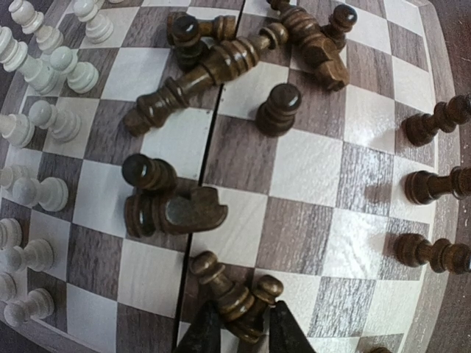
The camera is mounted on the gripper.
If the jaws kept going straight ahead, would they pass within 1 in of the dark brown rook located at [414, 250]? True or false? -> false
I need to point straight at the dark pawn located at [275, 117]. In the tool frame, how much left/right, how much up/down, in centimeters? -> right by 1.1, up by 7.2
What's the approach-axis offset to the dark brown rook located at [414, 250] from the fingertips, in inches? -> 0.3
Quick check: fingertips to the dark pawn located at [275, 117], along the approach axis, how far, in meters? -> 0.028
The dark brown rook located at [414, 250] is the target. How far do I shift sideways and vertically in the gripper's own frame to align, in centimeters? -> right by 7.7, up by 2.1
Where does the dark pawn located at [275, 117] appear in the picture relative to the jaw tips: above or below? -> above
